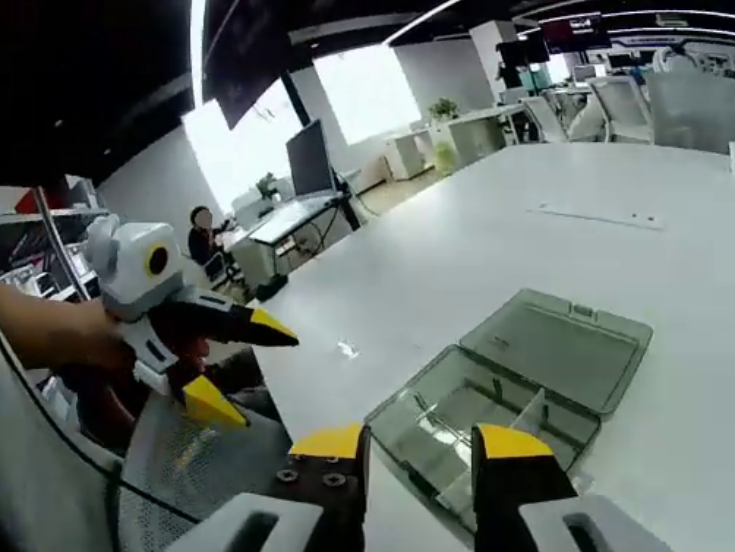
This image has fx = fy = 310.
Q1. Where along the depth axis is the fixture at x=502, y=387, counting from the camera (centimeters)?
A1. Seen from the camera, the fixture at x=502, y=387 lies at a depth of 24.3cm.

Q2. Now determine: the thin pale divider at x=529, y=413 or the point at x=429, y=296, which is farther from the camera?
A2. Of the pair the thin pale divider at x=529, y=413 and the point at x=429, y=296, the one farther out is the point at x=429, y=296.

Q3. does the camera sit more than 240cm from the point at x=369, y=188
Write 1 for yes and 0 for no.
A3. 1

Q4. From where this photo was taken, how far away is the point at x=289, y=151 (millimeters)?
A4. The point at x=289, y=151 appears at a camera distance of 1089mm.

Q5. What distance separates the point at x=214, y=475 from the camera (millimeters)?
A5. From the viewpoint of this photo, the point at x=214, y=475 is 223mm away.

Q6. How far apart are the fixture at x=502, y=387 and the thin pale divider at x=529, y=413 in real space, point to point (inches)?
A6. The fixture at x=502, y=387 and the thin pale divider at x=529, y=413 sit about 2.2in from each other.

